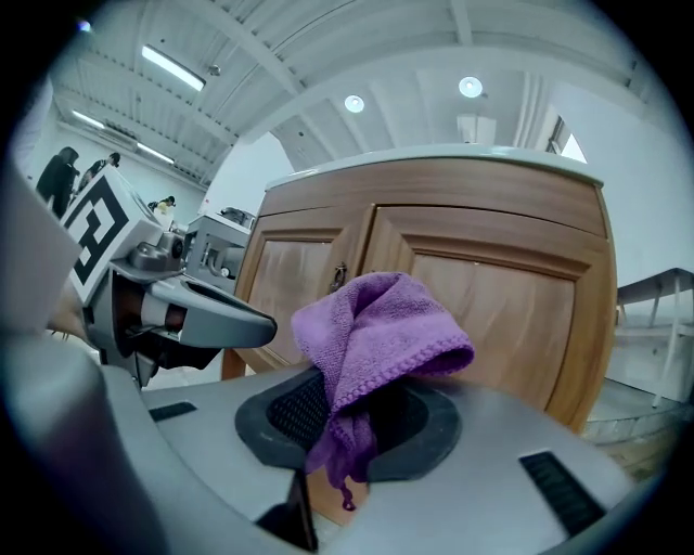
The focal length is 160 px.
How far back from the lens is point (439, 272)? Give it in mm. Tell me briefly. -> In camera coordinates, point (439, 272) has a depth of 145 mm.
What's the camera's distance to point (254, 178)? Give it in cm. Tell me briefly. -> The z-distance from the camera to point (254, 178) is 286.7 cm.
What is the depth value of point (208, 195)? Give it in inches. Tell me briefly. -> Point (208, 195) has a depth from the camera of 80.9 in.
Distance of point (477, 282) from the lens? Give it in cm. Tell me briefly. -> The z-distance from the camera to point (477, 282) is 12.7 cm.
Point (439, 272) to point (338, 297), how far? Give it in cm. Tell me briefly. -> The straight-line distance between point (439, 272) and point (338, 297) is 10.3 cm.
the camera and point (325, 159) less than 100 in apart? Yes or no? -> no
